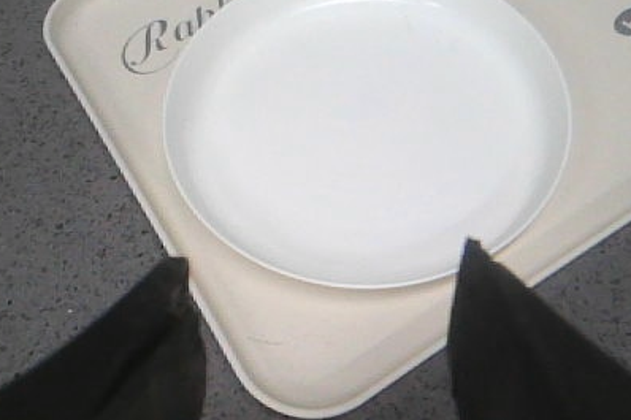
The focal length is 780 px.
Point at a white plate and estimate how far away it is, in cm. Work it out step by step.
Pixel: (368, 113)
Opposite edges: (164, 124), (569, 124)
Size in pixels = 569 - 164 = 405 px
True size ≈ 18.2 cm
Depth = focal length * true size / size in pixels = 780 * 18.2 / 405 = 35.1 cm
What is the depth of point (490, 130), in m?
0.360
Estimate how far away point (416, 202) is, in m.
0.341
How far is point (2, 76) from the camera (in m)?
0.398
